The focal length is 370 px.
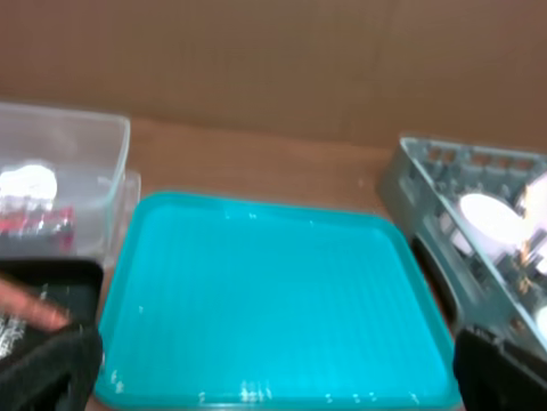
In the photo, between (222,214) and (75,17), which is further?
(75,17)

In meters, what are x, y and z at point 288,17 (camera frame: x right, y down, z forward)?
(0.027, -0.324, 0.639)

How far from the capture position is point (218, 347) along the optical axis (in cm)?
40.1

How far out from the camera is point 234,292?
0.459 m

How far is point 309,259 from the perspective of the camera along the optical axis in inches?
20.73

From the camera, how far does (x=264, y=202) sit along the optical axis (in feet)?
1.980

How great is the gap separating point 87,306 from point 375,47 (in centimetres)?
63.5

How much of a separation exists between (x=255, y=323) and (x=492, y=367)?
1.229 ft

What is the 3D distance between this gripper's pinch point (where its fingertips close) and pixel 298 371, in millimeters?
338

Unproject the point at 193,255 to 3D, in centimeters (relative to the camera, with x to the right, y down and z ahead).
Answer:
(-10.5, 6.5, 48.8)

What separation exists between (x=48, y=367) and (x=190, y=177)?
55.1 cm

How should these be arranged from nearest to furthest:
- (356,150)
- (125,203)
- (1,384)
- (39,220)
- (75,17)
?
(1,384)
(39,220)
(125,203)
(75,17)
(356,150)

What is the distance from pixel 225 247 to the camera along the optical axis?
1.673ft

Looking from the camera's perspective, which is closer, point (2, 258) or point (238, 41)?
point (2, 258)

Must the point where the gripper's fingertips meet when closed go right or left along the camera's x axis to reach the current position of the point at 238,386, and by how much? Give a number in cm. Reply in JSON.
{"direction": "left", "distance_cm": 3.6}

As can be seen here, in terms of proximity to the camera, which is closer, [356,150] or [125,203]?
[125,203]

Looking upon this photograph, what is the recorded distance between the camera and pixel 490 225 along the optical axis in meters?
0.527

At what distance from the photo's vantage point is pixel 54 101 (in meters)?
0.687

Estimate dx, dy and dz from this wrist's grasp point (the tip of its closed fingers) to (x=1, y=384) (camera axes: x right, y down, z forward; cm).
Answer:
(-4.7, -0.4, -3.2)

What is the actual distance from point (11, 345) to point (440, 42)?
2.631 feet

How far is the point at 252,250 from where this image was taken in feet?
1.696

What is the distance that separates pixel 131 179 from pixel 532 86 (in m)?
0.840

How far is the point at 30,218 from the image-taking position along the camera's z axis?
1.365ft

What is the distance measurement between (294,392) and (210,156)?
0.422m

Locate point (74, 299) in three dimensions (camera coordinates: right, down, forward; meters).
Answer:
(-0.217, 0.103, 0.405)

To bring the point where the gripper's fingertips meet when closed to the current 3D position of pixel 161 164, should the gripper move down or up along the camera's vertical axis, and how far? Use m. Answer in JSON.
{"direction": "up", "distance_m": 0.101}

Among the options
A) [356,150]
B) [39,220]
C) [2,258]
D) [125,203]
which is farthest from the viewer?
[356,150]
